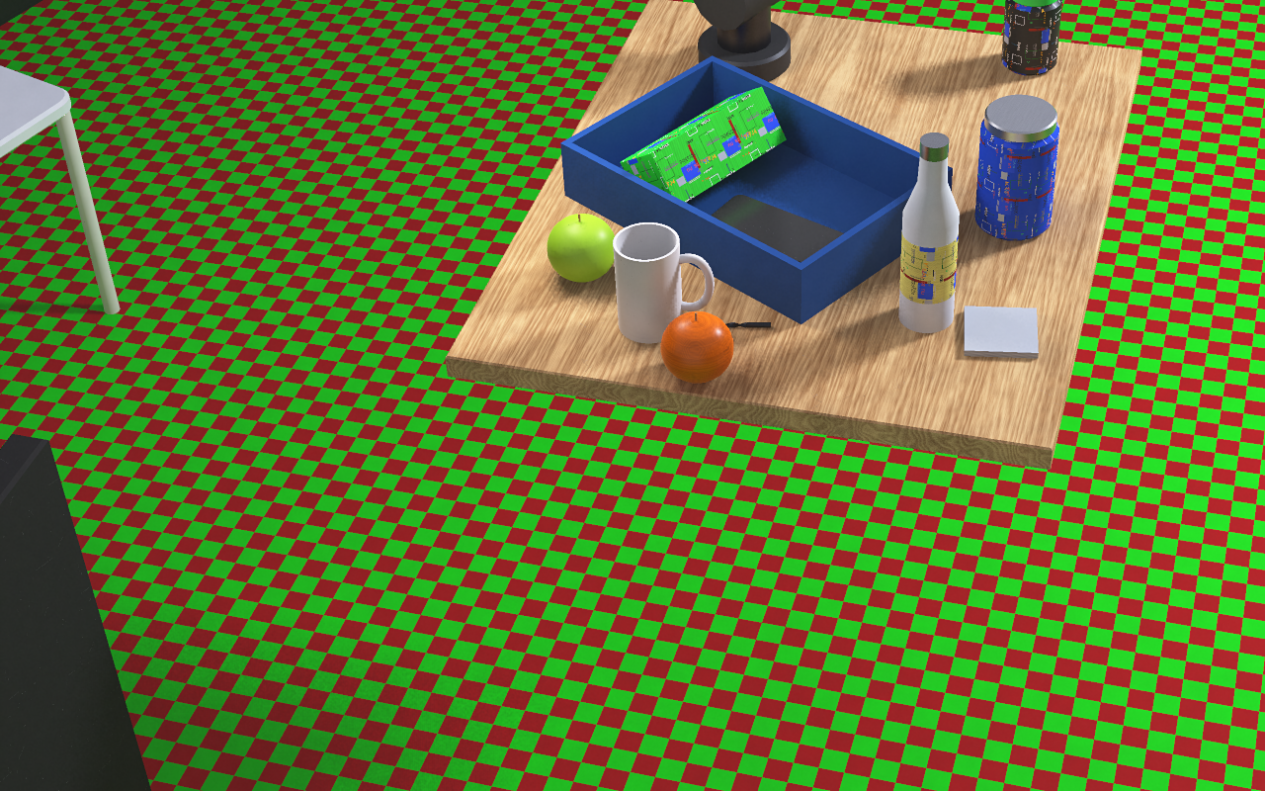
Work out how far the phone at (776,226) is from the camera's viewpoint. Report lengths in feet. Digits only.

8.3

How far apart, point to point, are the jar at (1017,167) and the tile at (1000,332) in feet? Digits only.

0.7

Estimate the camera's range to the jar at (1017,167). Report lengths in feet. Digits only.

7.9

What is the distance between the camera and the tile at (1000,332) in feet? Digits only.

7.7

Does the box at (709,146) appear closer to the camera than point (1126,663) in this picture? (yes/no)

Yes

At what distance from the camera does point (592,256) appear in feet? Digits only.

8.0

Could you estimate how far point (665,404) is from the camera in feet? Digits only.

7.6

